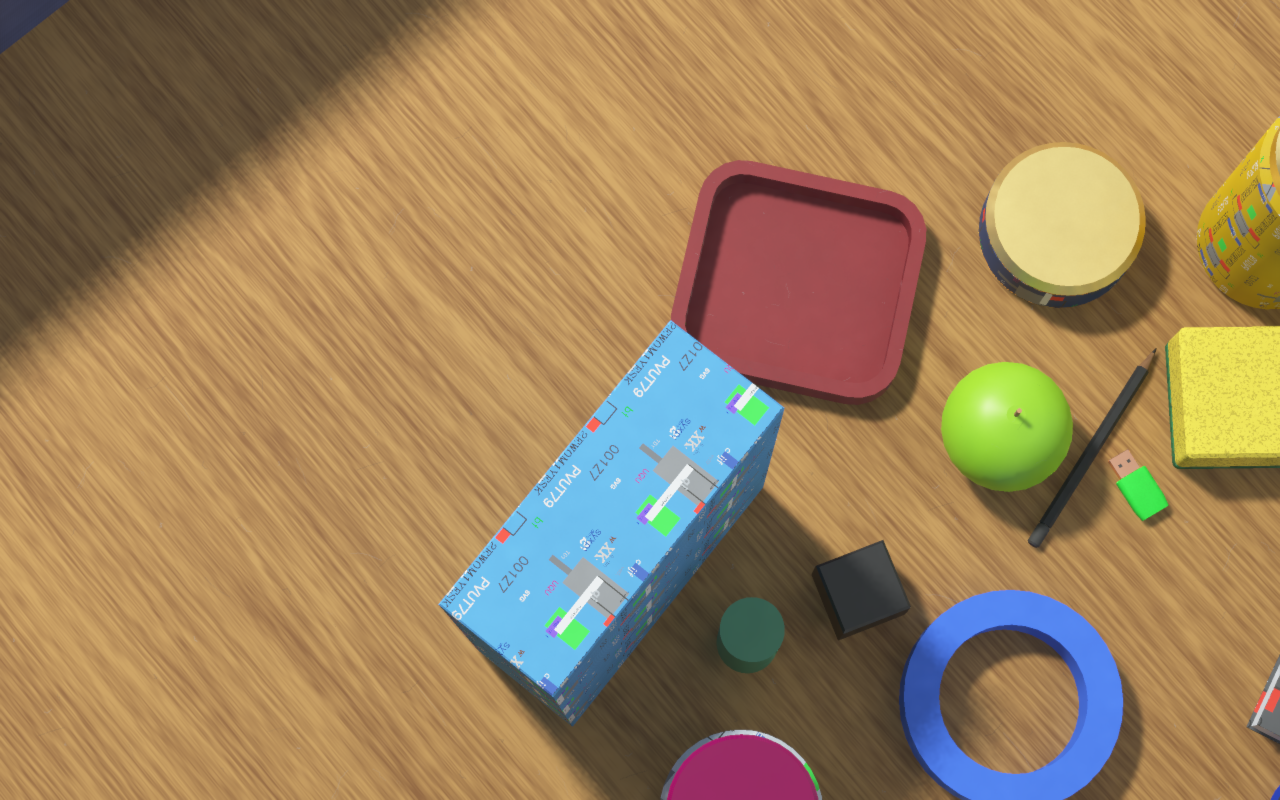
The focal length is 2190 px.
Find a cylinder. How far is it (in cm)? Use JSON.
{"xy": [750, 635], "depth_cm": 108.8}
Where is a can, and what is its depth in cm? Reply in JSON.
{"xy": [1061, 224], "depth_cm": 116.2}
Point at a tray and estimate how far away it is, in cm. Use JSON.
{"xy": [801, 279], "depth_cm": 119.0}
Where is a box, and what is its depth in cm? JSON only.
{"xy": [618, 523], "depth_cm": 95.6}
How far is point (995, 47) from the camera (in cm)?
122.0
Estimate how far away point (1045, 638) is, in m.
1.14
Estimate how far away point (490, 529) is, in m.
1.17
